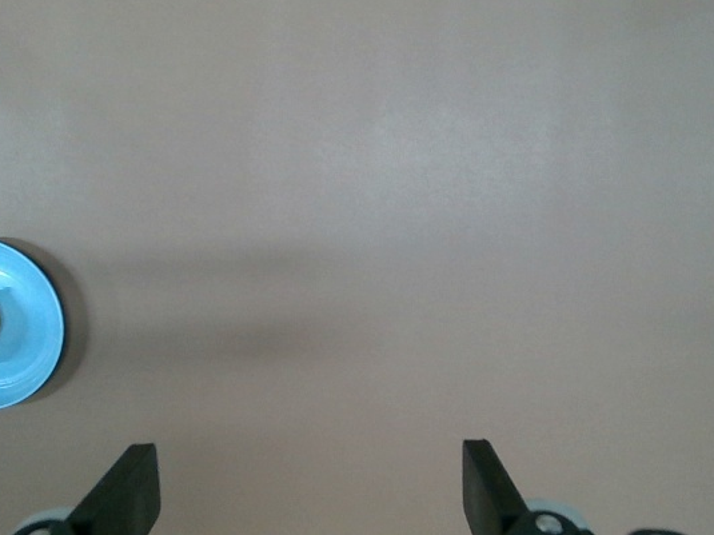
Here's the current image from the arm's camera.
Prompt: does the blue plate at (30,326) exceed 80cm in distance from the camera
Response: No

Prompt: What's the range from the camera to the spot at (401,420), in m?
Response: 0.611m

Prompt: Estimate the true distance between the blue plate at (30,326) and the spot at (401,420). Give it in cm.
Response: 44.2cm

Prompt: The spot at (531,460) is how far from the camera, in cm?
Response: 61.9cm

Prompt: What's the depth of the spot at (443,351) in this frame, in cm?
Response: 60.1cm

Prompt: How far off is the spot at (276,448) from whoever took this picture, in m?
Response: 0.614m

